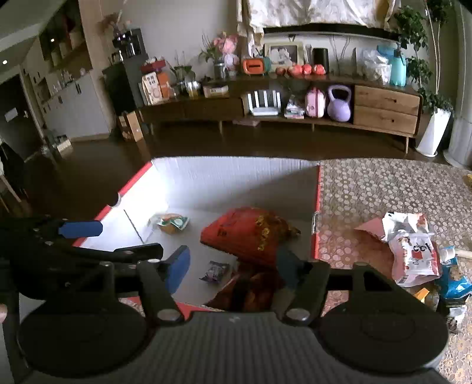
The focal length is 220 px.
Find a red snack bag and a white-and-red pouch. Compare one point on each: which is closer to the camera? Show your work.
Red snack bag: at (250, 234), depth: about 27.5 cm
White-and-red pouch: at (407, 234), depth: about 24.1 cm
Depths: 24.1 < 27.5
Closer: white-and-red pouch
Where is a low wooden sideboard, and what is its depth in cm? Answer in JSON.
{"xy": [380, 108], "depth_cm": 117.3}
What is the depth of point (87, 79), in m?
2.06
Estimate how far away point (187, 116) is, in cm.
192.5
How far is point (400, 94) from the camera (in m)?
1.04
